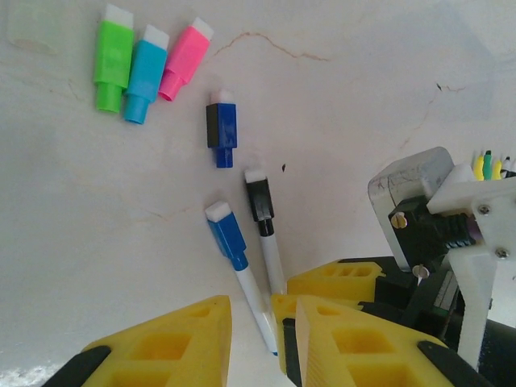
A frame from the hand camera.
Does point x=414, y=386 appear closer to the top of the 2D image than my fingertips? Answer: No.
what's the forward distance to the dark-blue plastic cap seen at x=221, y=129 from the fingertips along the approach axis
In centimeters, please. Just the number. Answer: 8.9
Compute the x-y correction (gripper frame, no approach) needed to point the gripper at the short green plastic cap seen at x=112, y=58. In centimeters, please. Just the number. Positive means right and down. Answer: [-6.2, -6.6]
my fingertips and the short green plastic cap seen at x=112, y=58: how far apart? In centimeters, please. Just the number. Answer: 11.4
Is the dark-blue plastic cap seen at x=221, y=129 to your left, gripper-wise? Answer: Yes.
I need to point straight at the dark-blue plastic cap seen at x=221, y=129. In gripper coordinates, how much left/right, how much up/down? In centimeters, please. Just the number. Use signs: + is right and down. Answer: [-2.1, -3.2]
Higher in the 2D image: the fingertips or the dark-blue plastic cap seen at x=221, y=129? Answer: The dark-blue plastic cap seen at x=221, y=129.
